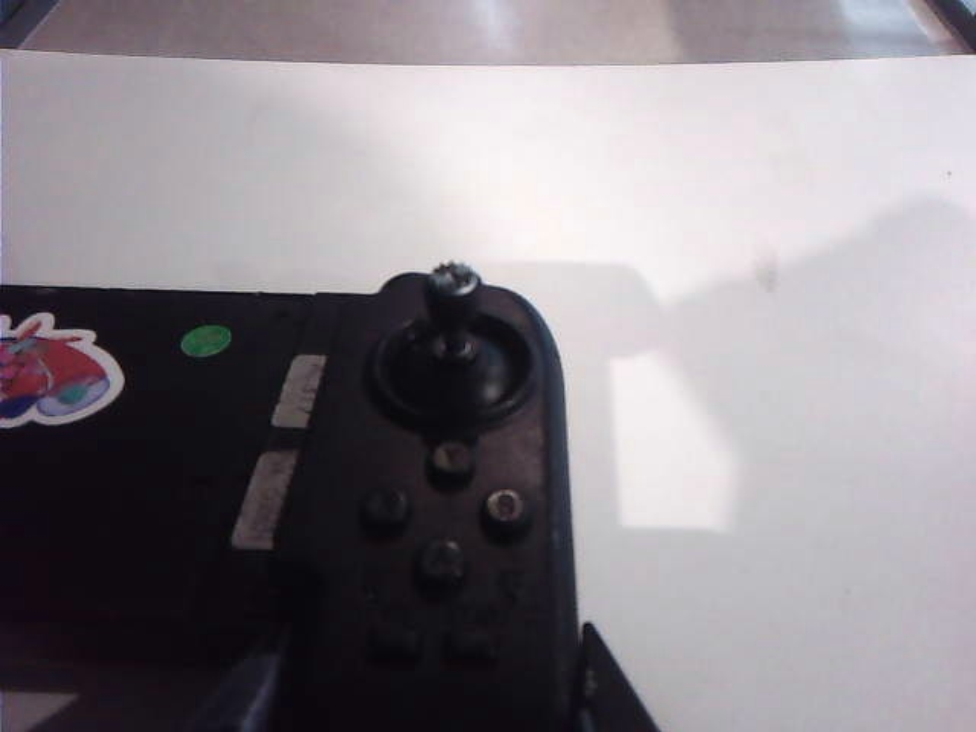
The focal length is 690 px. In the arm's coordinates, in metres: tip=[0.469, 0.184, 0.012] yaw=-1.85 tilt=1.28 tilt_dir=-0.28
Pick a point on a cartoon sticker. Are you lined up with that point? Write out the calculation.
Cartoon sticker: pixel (58, 377)
Spot straight below the gripper: (432, 633)
Offset right in the picture ~ -0.080 m
Offset up in the picture ~ 0.055 m
Picture right, in the arm's axes = (cos(yaw), sin(yaw)) = (cos(-1.85), sin(-1.85)) = (-0.276, -0.961)
Picture up, in the arm's axes = (-sin(yaw), cos(yaw)) = (0.961, -0.276)
Move = offset right * picture right + offset up * picture up = -0.080 * (-0.276, -0.961) + 0.055 * (0.961, -0.276) = (0.075, 0.062) m
Goal = tip + move = (0.469, 0.184) + (0.075, 0.062) = (0.544, 0.246) m
Length of the move = sqrt(0.075**2 + 0.062**2) = 0.097 m
Lined up (within 0.02 m)? 0.097 >= 0.02, so no
